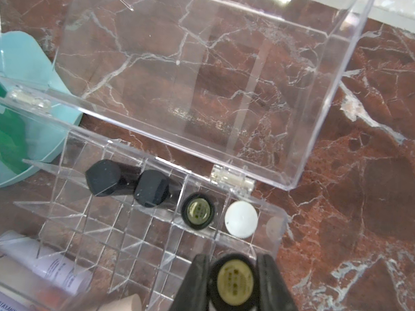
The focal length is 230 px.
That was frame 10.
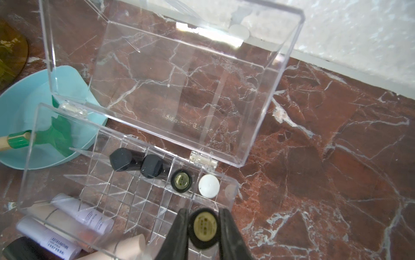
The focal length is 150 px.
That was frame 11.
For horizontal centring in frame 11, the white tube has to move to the right.
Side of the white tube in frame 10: left.
